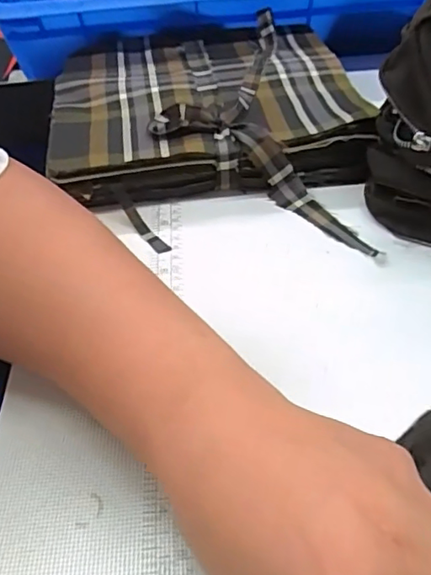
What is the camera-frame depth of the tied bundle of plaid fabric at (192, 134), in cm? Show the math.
Edges: (49, 132), (374, 132)
Real span across the line of sight ≈ 27.5 cm
Span in pixels = 374 - 49 = 325 px
Focal length ≈ 540 px
Distance = focal length × real span / span in pixels = 540 × 27.5 / 325 = 45.7 cm
